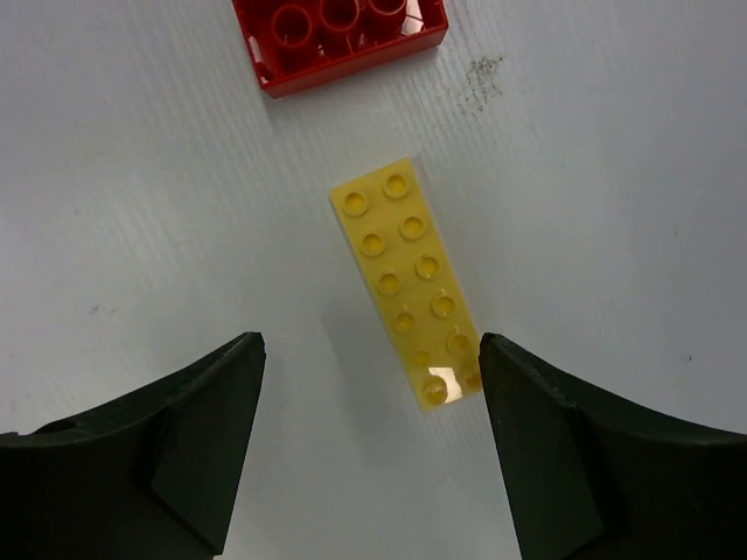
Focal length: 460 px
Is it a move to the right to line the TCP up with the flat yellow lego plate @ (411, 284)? yes
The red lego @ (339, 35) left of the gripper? yes
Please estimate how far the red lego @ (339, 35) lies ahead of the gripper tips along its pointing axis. Roughly 72 millimeters.
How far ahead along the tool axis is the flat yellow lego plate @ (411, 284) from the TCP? About 30 millimeters along the axis.
